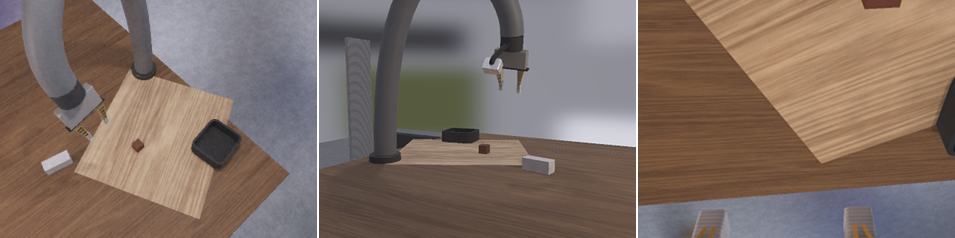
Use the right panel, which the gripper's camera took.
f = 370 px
[request] Is the gap between the camera and the point at x=913, y=178 smaller than 800 millimeters? Yes or no?
[reply] Yes
[request] Give me the depth of the point at x=886, y=183. No need to be exact. Use a full sentence.
[reply] The distance from the camera to the point at x=886, y=183 is 581 millimeters.
[request] Quick one: the point at x=775, y=10 or the point at x=936, y=156, which is farther out from the camera? Use a full sentence.
[reply] Between the point at x=775, y=10 and the point at x=936, y=156, the one that lies farther from the camera is the point at x=936, y=156.
